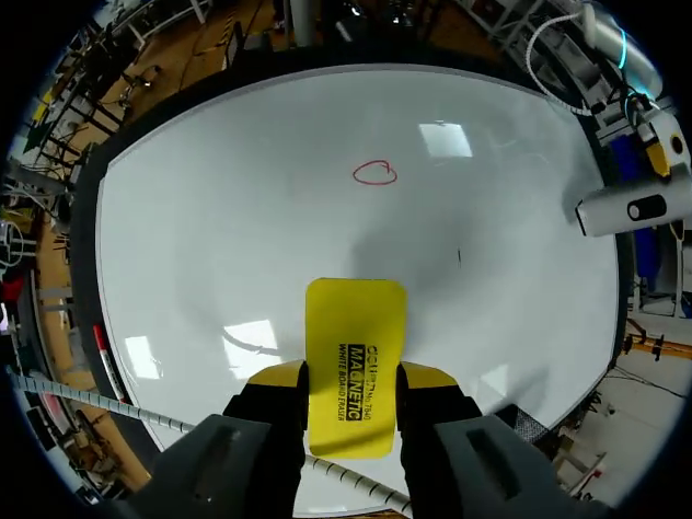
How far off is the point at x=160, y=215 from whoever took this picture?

Approx. 18.9 cm

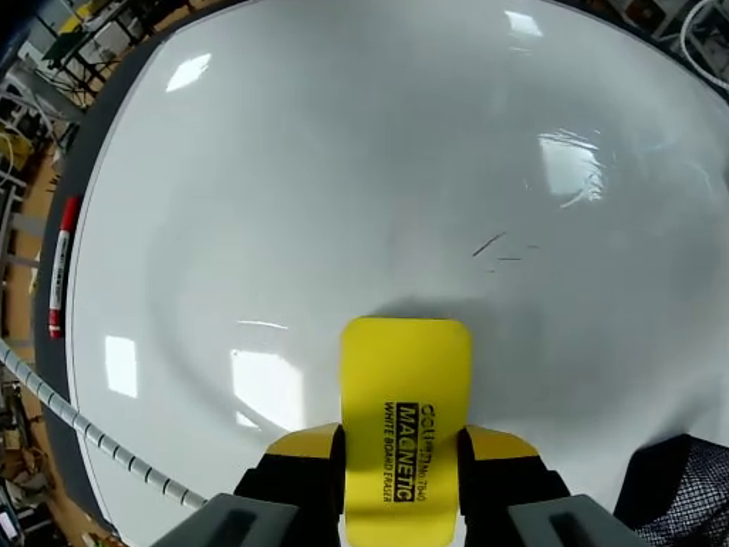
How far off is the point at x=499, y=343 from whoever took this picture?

Approx. 13.0 cm

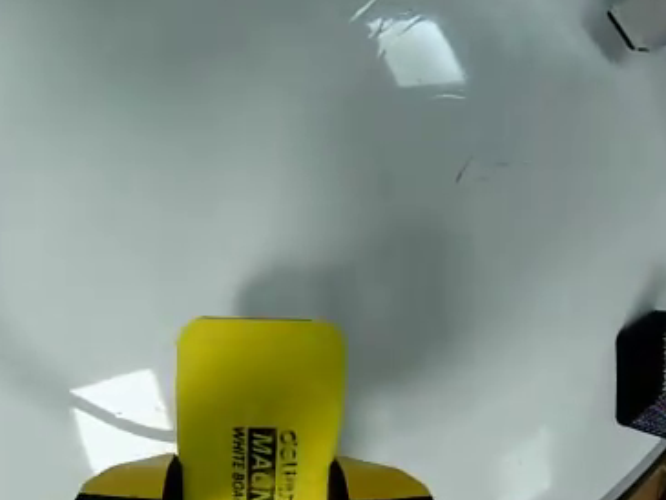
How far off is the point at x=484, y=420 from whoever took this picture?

Approx. 18.4 cm

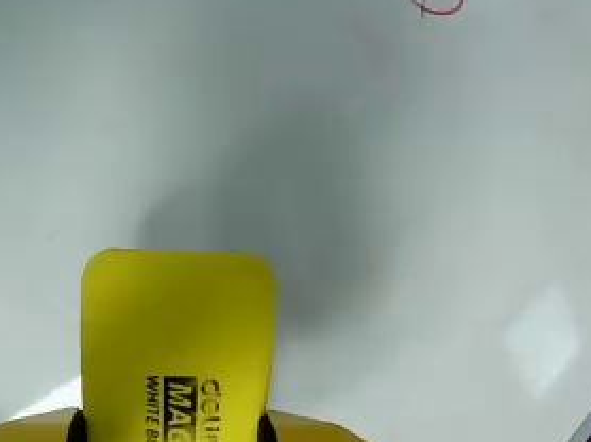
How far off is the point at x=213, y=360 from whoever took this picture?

Approx. 9.7 cm

